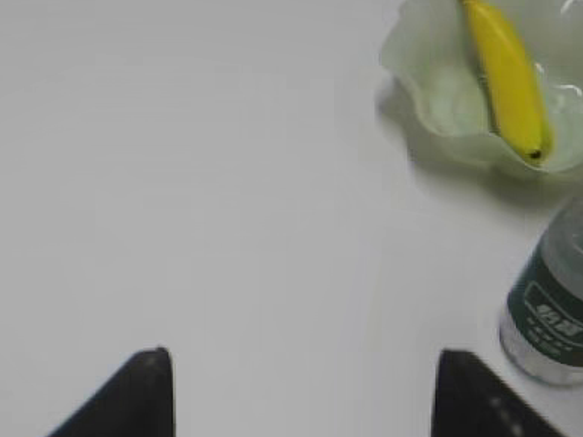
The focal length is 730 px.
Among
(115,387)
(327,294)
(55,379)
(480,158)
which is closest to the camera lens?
(115,387)

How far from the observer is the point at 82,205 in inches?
18.01

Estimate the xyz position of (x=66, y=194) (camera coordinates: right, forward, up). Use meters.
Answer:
(-0.142, 0.462, 0.015)

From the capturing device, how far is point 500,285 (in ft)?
1.468

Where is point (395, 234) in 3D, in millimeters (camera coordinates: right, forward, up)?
(66, 466, -10)

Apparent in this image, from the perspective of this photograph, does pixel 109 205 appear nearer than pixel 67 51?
Yes

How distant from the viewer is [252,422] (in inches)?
14.68

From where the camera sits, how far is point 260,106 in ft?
1.759

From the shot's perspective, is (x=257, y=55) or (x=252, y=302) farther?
(x=257, y=55)

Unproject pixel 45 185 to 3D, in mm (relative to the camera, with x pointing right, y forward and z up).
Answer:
(-156, 464, 21)

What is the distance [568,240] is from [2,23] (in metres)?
0.453

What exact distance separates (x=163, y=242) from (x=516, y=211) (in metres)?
0.234

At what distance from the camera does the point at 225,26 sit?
599mm

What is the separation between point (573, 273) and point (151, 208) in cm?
25.1

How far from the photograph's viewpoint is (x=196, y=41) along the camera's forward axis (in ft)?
1.908

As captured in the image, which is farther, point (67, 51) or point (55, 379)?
point (67, 51)

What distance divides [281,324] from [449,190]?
16.2cm

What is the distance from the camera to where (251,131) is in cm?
51.7

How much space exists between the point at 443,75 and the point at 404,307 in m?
0.223

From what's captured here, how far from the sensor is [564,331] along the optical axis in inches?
14.41

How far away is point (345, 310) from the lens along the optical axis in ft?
1.391

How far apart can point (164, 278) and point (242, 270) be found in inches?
1.79

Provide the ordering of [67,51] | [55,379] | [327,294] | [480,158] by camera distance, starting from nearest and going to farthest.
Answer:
1. [55,379]
2. [327,294]
3. [480,158]
4. [67,51]
